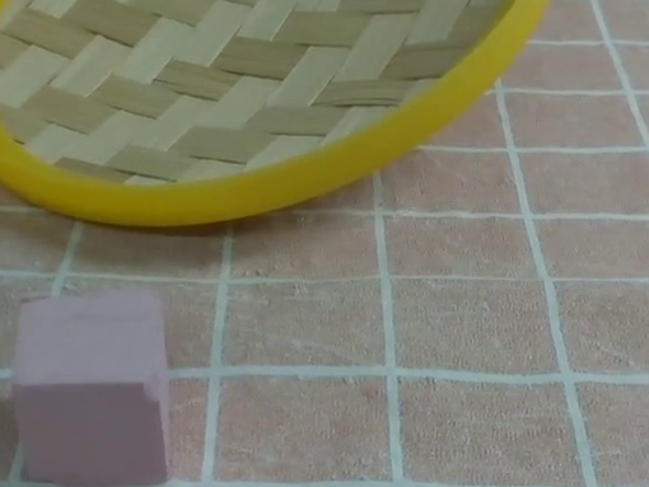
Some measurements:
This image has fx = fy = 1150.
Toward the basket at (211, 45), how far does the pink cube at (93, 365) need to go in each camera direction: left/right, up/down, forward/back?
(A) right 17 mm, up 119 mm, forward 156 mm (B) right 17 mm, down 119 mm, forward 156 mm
(A) right 17 mm, up 119 mm, forward 156 mm
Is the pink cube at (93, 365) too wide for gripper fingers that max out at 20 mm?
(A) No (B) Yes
(B) Yes
